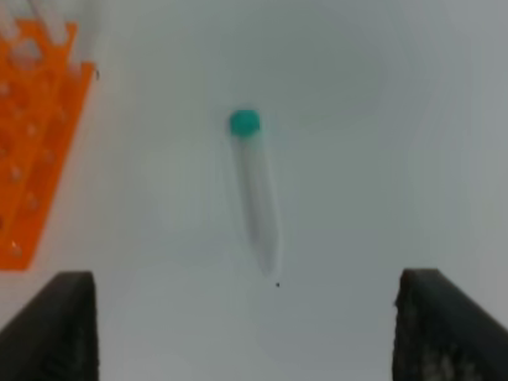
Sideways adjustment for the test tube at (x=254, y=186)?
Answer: right by 0.021 m
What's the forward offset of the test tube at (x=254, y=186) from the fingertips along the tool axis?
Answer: approx. 0.345 m
